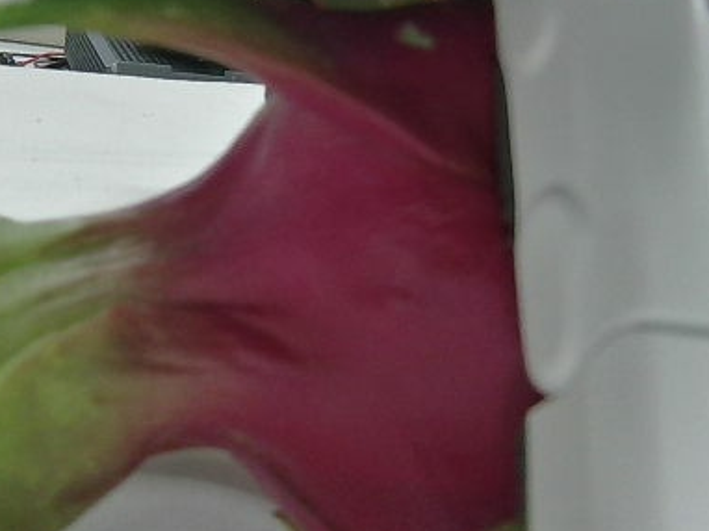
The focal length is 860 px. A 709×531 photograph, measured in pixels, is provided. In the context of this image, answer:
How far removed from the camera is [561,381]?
8.7 centimetres

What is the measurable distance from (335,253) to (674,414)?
0.04m

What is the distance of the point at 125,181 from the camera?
0.29 meters

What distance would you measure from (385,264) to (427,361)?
13mm

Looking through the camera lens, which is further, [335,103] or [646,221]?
[335,103]

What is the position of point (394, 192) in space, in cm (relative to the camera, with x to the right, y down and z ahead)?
(0.5, -0.9, 10.6)

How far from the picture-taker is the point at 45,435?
0.10m

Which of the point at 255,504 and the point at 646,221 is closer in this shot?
the point at 646,221

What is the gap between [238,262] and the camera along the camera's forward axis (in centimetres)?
11.3

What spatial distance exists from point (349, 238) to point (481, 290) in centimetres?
1.7

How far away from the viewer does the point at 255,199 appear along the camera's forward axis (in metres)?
0.11

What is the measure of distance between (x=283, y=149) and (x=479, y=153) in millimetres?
26

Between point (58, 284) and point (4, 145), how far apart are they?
20.2cm

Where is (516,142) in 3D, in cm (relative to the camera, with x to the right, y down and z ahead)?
(1.7, -1.3, 8.9)

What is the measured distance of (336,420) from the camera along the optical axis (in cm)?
11.0

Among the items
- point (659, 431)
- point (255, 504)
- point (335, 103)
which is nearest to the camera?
point (659, 431)

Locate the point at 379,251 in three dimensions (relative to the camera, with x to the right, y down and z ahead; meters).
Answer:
(0.003, -0.002, 0.107)

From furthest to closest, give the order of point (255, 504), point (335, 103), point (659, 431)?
1. point (255, 504)
2. point (335, 103)
3. point (659, 431)

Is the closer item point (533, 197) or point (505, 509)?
point (533, 197)

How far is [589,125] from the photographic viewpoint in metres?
0.08

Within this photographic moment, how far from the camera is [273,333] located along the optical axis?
0.11 meters

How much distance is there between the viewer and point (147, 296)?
0.379ft

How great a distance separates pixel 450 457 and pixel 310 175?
1.53 inches
